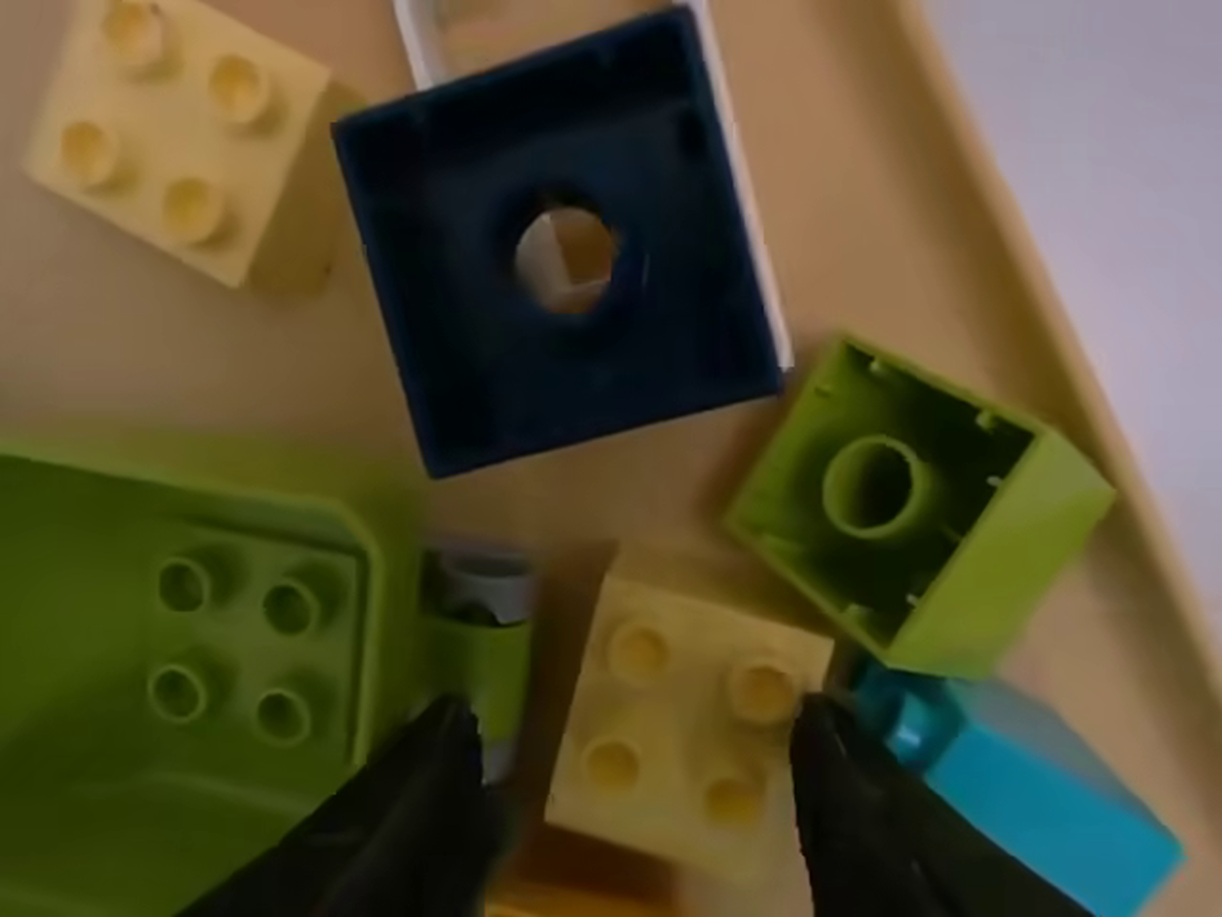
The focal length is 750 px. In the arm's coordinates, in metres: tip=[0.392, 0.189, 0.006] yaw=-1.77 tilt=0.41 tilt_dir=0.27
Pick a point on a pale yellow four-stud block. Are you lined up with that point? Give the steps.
Pale yellow four-stud block: at (688, 717)
Spot straight below the gripper: (643, 707)
Gap right in the image ≈ 0.006 m
Gap up in the image ≈ -0.001 m
Image right, in the arm's axes = (cos(yaw), sin(yaw)) = (cos(-1.77), sin(-1.77)) = (-0.198, -0.980)
Image up, in the arm's axes = (-sin(yaw), cos(yaw)) = (0.980, -0.198)
Move = gap right × image right + gap up × image up = 0.006 × (-0.198, -0.980) + (-0.001) × (0.980, -0.198) = (-0.002, -0.006) m
Goal = tip + move = (0.392, 0.189) + (-0.002, -0.006) = (0.390, 0.183) m
Length of the move = √((-0.002)² + (-0.006)²) = 0.006 m
Lined up (within 0.02 m)? 0.006 < 0.02, so yes
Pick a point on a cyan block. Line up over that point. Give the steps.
Cyan block: at (1032, 784)
Spot straight below the gripper: (643, 707)
Gap right in the image ≈ 0.047 m
Gap up in the image ≈ -0.002 m
Image right, in the arm's axes = (cos(yaw), sin(yaw)) = (cos(-1.77), sin(-1.77)) = (-0.198, -0.980)
Image up, in the arm's axes = (-sin(yaw), cos(yaw)) = (0.980, -0.198)
Move = gap right × image right + gap up × image up = 0.047 × (-0.198, -0.980) + (-0.002) × (0.980, -0.198) = (-0.011, -0.046) m
Goal = tip + move = (0.392, 0.189) + (-0.011, -0.046) = (0.381, 0.143) m
Length of the move = √((-0.011)² + (-0.046)²) = 0.047 m
Lined up to begin with (within 0.02 m)? 0.047 ≥ 0.02, so no
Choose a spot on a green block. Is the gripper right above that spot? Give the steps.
Green block: at (917, 497)
Spot straight below the gripper: (643, 707)
Gap right in the image ≈ 0.034 m
Gap up in the image ≈ 0.031 m
Image right, in the arm's axes = (cos(yaw), sin(yaw)) = (cos(-1.77), sin(-1.77)) = (-0.198, -0.980)
Image up, in the arm's axes = (-sin(yaw), cos(yaw)) = (0.980, -0.198)
Move = gap right × image right + gap up × image up = 0.034 × (-0.198, -0.980) + 0.031 × (0.980, -0.198) = (0.024, -0.039) m
Goal = tip + move = (0.392, 0.189) + (0.024, -0.039) = (0.416, 0.150) m
Length of the move = √(0.024² + (-0.039)²) = 0.046 m
Lined up (within 0.02 m)? 0.046 ≥ 0.02, so no
